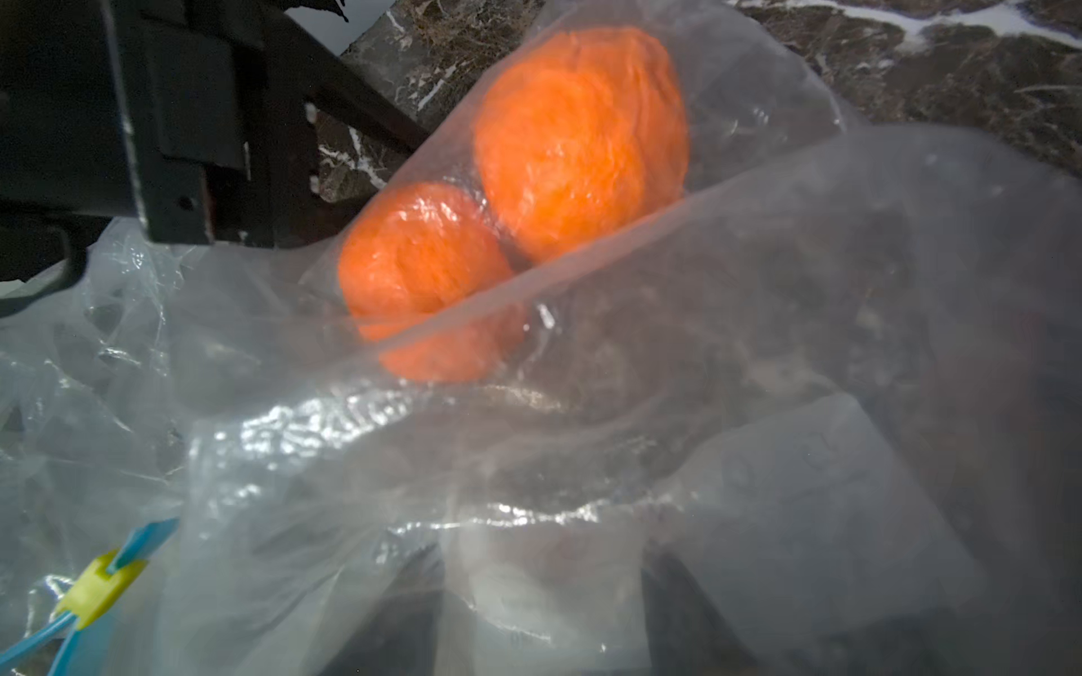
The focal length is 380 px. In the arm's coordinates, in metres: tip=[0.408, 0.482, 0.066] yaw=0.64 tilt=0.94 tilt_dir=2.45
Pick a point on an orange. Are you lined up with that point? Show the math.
Orange: pixel (580, 125)
Spot straight below the gripper: (576, 557)
Error right in the picture ≈ 0.021 m
Error up in the picture ≈ 0.107 m
Picture right, in the arm's axes = (cos(yaw), sin(yaw)) = (cos(0.64), sin(0.64)) = (0.802, 0.597)
Picture up, in the arm's axes = (-sin(yaw), cos(yaw)) = (-0.597, 0.802)
Move = error right * picture right + error up * picture up = 0.021 * (0.802, 0.597) + 0.107 * (-0.597, 0.802) = (-0.047, 0.098) m
Goal = tip + move = (0.408, 0.482) + (-0.047, 0.098) = (0.361, 0.580) m
Distance to move = sqrt((-0.047)^2 + 0.098^2) = 0.109 m
Lined up (within 0.02 m)? 0.109 >= 0.02, so no
